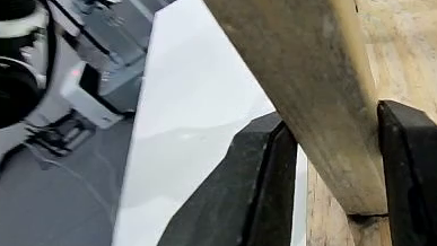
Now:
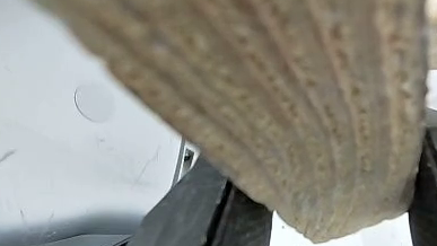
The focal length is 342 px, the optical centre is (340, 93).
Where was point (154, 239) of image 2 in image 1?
on the gripper
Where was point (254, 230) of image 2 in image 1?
on the gripper
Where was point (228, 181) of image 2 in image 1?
on the gripper
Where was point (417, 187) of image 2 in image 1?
on the gripper
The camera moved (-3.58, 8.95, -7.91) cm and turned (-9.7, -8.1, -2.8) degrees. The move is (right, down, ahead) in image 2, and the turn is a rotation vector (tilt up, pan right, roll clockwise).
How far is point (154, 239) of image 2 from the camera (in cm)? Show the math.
In image 1: it moves with the camera, so can't triangulate
Estimated depth ≈ 5.7 cm
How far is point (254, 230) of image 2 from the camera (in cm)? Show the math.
In image 1: it moves with the camera, so can't triangulate
Estimated depth ≈ 6.8 cm
